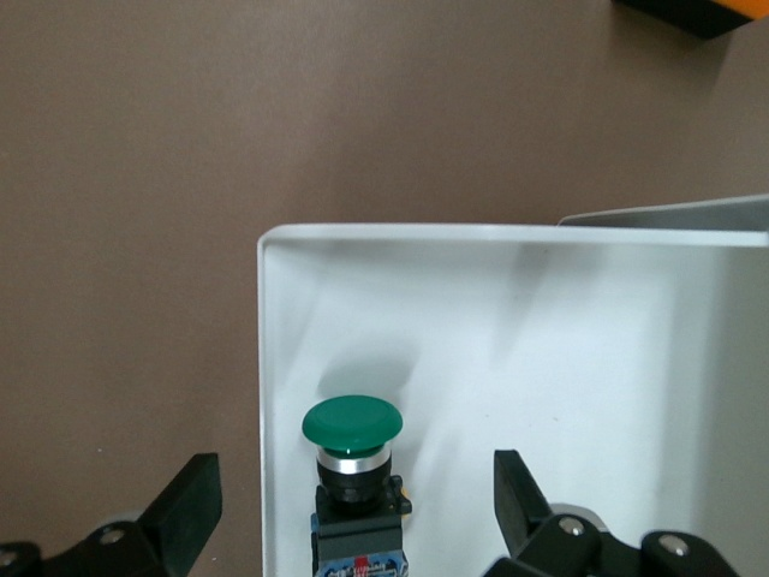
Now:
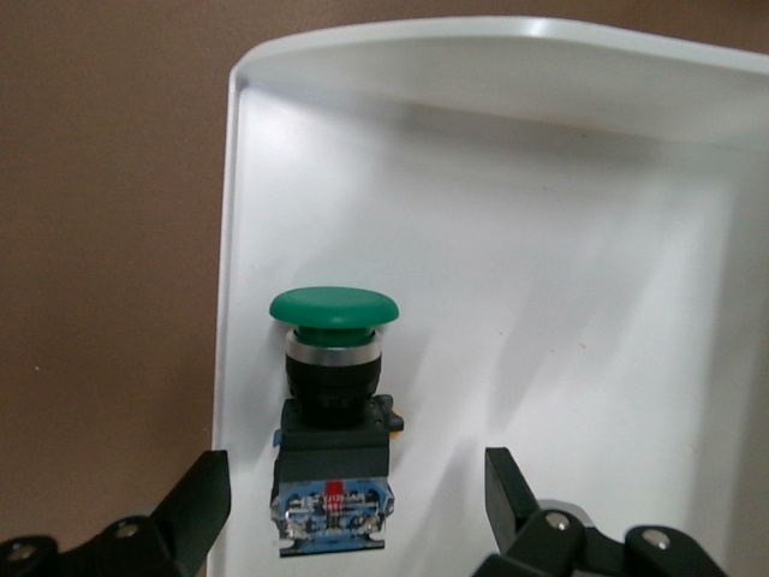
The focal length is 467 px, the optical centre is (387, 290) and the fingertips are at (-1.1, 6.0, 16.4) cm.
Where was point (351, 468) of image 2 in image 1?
[373, 546]
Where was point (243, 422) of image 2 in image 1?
[284, 506]
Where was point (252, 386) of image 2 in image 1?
[291, 476]
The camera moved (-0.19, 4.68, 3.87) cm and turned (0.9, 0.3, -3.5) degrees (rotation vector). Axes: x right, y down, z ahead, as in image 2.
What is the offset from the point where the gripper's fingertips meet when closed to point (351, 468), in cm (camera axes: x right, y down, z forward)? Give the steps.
Same point in image 1: (373, 546)
Lens distortion: small
Without the rotation = (373, 546) rotated by (-0.9, -0.3, 3.5) degrees = (354, 554)
Parallax in y = 554 - 468 = 86 px
Pixels from centre = 554 - 290 = 264 px
Depth = (focal length × move down - pixels from centre × move ahead) / parallax = (467 × 4.68 - 264 × 3.87) / 86 = (2185.56 - 1021.68) / 86 = 1163.88 / 86 = 13.5 cm
Right of the camera = (x - centre x) × depth / focal length = (351 - 387) × 13.5 / 467 = -1.0 cm
Down from the camera = (y - centre y) × depth / focal length = (468 - 290) × 13.5 / 467 = 5.1 cm
From the fingertips = (right, down, depth) - fingertips = (-1.0, 5.1, 13.5) - (-1.1, 6.0, 16.4) = (0.1, -0.9, -2.9) cm
Would closing now pinch that exact spot? maybe
